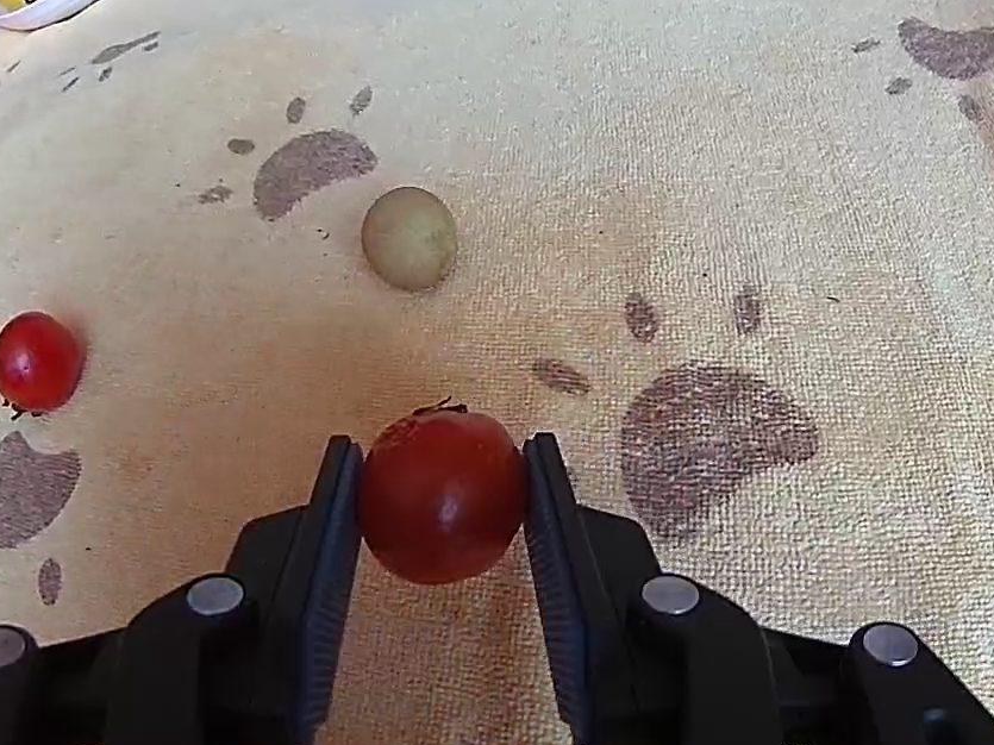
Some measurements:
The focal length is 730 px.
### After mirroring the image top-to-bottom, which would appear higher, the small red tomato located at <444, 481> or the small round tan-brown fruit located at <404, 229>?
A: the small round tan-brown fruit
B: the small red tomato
B: the small red tomato

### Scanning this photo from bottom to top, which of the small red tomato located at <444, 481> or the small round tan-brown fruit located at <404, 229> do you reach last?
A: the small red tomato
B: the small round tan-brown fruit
B: the small round tan-brown fruit

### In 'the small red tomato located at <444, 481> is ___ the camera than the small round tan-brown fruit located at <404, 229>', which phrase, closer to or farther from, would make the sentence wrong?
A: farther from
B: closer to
A: farther from

